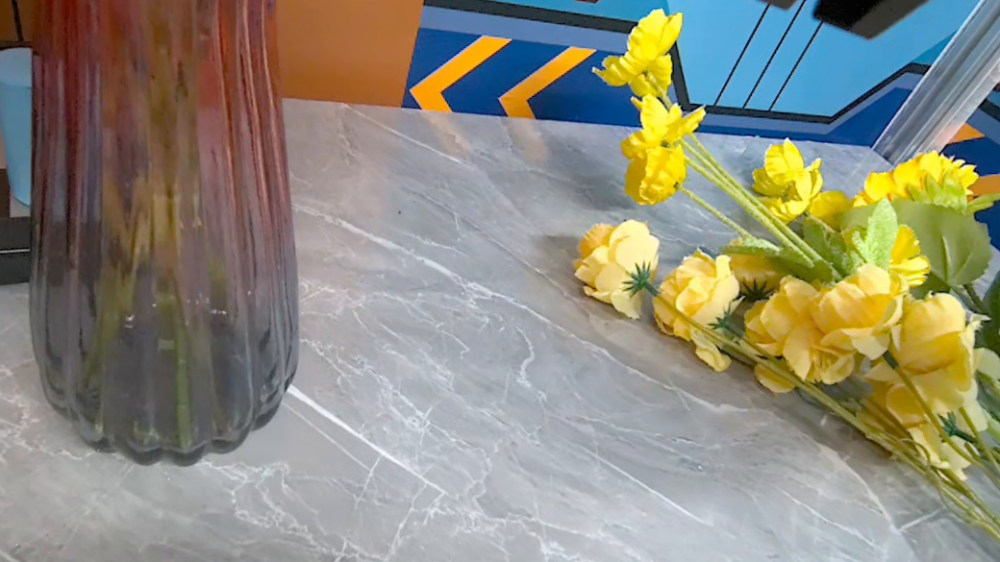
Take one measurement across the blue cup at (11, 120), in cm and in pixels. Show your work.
Actual size ≈ 6.2 cm
Endpoints: (8, 49), (16, 203)
Size in pixels = √((16 - 8)² + (203 - 49)²) = 154 px
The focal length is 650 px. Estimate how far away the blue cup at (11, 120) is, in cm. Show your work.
Distance from the camera = focal length × actual size / size in pixels = 650 × 6.2 / 154 = 26.2 cm
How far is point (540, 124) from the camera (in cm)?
55.6
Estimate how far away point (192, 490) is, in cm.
25.8
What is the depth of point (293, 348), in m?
0.271
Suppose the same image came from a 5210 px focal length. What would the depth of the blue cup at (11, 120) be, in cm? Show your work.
Distance from the camera = focal length × actual size / size in pixels = 5210 × 6.2 / 154 = 209.8 cm
